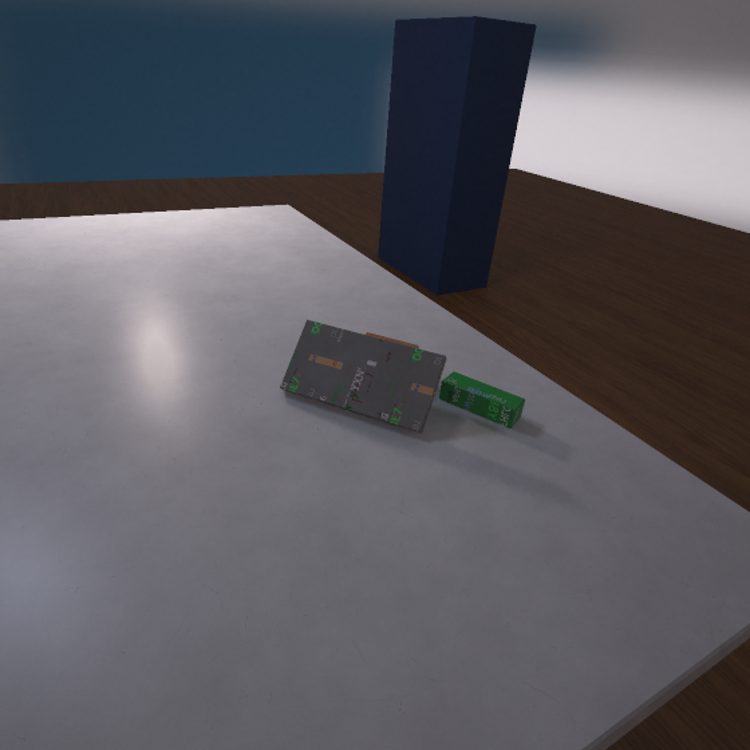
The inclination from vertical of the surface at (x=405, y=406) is 45°.
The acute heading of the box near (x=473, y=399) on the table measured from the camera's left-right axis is 35°.
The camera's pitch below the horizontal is 31°.
